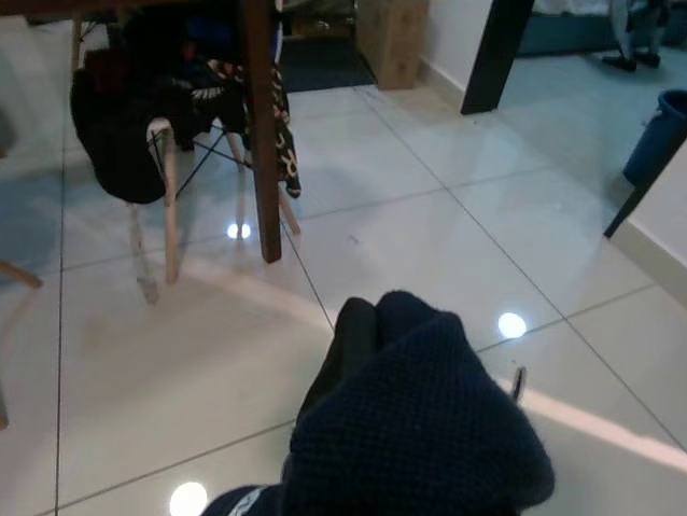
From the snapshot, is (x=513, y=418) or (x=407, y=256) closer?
(x=513, y=418)

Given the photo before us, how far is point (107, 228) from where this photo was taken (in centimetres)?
111.9

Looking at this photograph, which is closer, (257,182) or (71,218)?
(257,182)

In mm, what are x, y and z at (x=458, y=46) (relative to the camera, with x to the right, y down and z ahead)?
(429, -787, 1619)

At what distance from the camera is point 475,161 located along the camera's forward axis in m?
1.474

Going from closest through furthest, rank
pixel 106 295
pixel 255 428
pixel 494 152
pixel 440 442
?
pixel 440 442 < pixel 255 428 < pixel 106 295 < pixel 494 152

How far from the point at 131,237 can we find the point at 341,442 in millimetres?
1151

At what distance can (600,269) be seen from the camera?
1.165 meters

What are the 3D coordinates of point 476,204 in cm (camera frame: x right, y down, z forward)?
(40.3, -16.2, 131.4)

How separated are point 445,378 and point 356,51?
2.053 m

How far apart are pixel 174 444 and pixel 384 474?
805mm

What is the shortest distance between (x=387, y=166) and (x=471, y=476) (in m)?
1.363

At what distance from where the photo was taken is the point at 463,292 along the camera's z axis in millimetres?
1075

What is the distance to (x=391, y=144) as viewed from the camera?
1.497m

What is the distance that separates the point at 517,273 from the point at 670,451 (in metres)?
0.481

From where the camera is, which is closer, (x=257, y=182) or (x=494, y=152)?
(x=257, y=182)

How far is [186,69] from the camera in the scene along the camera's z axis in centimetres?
78.3

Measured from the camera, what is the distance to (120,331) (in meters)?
0.929

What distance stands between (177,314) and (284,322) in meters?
0.238

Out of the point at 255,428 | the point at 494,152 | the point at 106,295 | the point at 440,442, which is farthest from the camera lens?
the point at 494,152

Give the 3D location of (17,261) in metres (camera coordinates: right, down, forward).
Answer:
(-0.761, 0.007, 1.027)

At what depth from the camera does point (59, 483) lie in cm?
72.3

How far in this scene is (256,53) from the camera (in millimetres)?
716
